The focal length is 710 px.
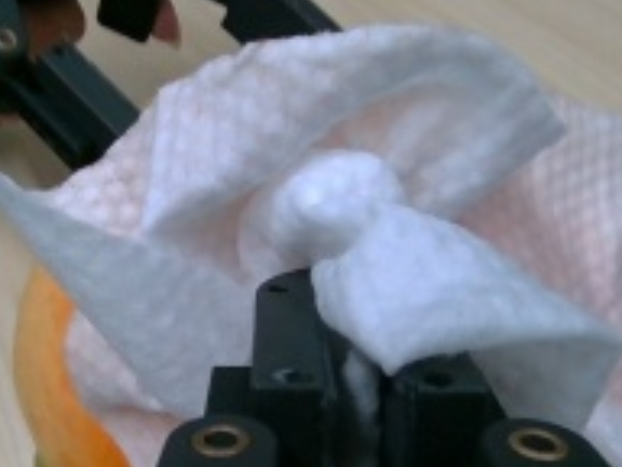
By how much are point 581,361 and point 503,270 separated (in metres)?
0.016

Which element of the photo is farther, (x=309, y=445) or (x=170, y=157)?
(x=170, y=157)

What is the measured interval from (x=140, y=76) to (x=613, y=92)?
198 mm

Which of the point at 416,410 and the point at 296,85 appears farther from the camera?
the point at 296,85

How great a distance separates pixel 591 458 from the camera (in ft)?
0.218

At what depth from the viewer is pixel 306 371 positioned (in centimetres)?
7.6

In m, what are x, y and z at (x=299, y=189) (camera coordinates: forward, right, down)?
(0.099, -0.002, -0.006)

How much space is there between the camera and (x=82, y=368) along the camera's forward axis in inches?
4.34

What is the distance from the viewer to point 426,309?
0.085m

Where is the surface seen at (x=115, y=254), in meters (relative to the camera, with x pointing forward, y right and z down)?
(0.093, -0.026, 0.003)

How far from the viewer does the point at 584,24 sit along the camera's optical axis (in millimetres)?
320

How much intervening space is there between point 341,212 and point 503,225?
41 millimetres

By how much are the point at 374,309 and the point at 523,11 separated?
11.02 inches

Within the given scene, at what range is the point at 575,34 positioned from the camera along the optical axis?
0.315 metres

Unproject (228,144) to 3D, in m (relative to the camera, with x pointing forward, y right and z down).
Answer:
(0.101, -0.012, -0.013)

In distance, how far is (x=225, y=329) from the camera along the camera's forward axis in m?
0.100

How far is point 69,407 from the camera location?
115 mm

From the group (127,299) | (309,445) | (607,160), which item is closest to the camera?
(309,445)

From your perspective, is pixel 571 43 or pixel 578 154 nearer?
pixel 578 154

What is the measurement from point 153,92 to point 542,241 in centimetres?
22.5

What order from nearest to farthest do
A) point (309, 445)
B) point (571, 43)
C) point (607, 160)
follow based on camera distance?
point (309, 445) < point (607, 160) < point (571, 43)

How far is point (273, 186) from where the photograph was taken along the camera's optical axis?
0.341 feet

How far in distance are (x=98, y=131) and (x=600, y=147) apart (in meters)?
0.098
